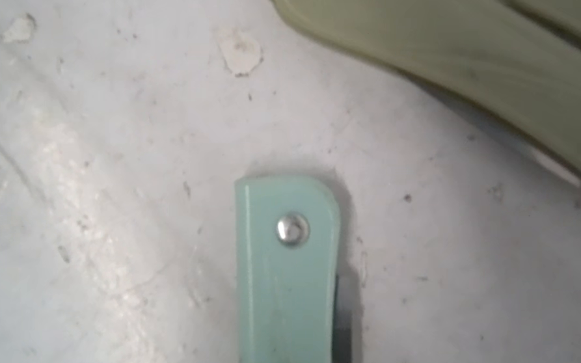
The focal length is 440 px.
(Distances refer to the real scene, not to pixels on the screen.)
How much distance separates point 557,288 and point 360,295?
0.145 ft

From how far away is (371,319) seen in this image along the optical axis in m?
0.10

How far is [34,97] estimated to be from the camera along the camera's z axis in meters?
0.10

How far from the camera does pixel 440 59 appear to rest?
88 millimetres

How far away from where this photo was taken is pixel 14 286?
0.10m

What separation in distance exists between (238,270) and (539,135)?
6.8 cm

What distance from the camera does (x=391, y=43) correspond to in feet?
0.29

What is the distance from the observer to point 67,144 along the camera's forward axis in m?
0.10

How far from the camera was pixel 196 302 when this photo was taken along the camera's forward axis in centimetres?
9.8

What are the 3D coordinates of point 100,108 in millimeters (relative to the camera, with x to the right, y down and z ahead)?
(-42, -15, 98)

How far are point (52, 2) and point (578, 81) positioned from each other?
0.11 m

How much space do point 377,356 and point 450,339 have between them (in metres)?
0.02

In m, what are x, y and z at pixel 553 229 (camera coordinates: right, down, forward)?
(0.059, 0.010, 0.097)

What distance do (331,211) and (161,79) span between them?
47 mm

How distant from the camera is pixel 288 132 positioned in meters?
0.10

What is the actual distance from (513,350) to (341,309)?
0.130 ft

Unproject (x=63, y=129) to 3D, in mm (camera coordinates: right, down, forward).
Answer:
(-51, -11, 98)

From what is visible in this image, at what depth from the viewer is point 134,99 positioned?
0.10 meters
